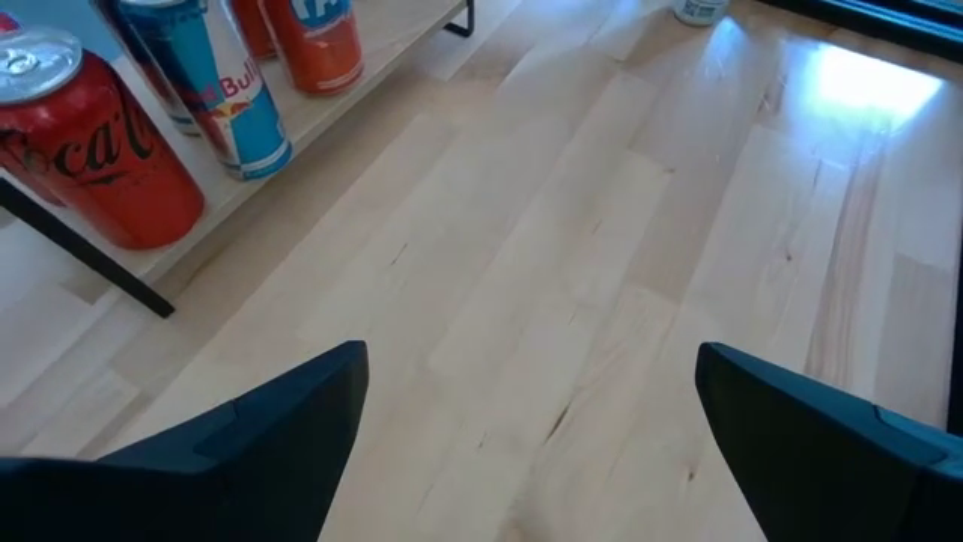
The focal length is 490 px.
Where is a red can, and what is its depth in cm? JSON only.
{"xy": [82, 137], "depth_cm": 24.2}
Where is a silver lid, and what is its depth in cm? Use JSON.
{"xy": [41, 51], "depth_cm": 23.7}
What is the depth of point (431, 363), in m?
0.34
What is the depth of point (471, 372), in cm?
33.7
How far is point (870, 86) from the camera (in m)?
0.50
